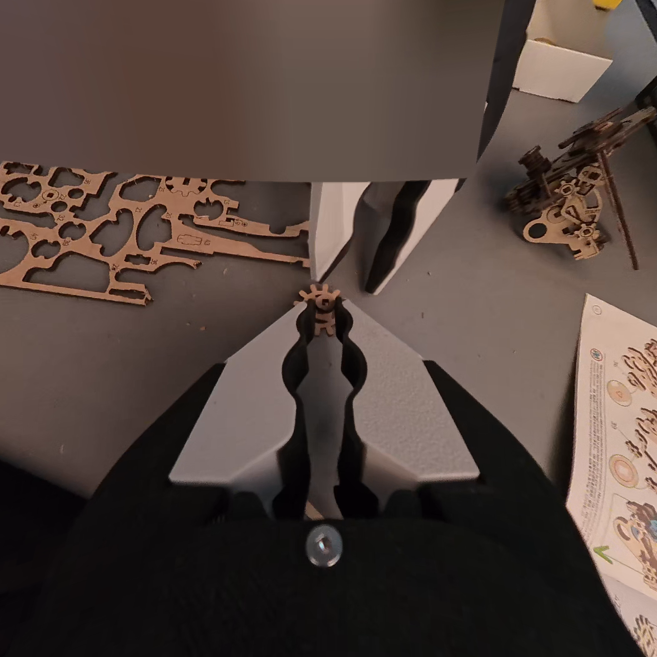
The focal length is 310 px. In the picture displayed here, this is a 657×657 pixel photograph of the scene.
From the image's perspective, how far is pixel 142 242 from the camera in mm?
171

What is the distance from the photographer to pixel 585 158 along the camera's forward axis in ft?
0.563

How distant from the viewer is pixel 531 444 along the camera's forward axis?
0.531 feet

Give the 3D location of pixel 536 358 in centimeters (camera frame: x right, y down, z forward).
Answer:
(12.2, 1.7, 18.1)

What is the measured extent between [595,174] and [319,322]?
0.178 meters

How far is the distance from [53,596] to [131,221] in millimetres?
176

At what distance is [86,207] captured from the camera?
17.4cm

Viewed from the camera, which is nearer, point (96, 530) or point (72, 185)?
point (96, 530)

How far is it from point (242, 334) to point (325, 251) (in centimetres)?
6.1

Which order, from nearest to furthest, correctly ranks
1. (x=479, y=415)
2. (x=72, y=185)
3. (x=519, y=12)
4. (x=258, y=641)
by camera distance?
(x=258, y=641) < (x=479, y=415) < (x=519, y=12) < (x=72, y=185)

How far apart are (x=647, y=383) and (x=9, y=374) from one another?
33.5 cm

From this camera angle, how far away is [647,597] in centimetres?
14.0

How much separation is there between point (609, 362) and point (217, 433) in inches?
8.82

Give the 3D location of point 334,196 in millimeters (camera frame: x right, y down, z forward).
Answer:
(2, -55, 128)

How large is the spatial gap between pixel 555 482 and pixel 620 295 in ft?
0.451

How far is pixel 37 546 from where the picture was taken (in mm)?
104

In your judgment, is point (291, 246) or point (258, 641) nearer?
point (258, 641)

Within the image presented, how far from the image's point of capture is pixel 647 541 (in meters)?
0.144

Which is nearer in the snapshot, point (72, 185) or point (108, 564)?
point (108, 564)

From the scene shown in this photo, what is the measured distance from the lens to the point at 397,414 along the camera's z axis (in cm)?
7.8

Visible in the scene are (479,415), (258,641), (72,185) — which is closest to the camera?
(258,641)

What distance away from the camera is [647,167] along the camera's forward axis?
0.860 ft

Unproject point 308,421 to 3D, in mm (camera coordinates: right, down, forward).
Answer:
(-9, 45, 150)
